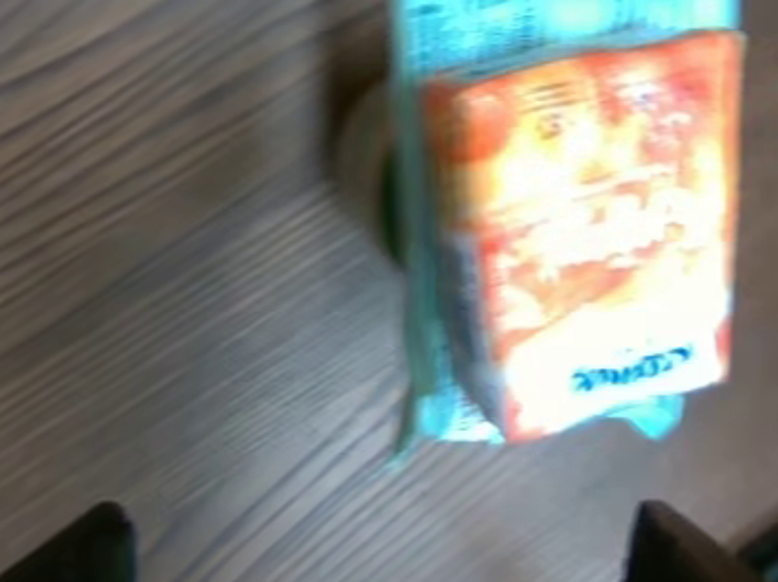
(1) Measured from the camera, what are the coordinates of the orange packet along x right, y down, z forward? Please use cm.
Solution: [3.9, -2.6, 12.6]
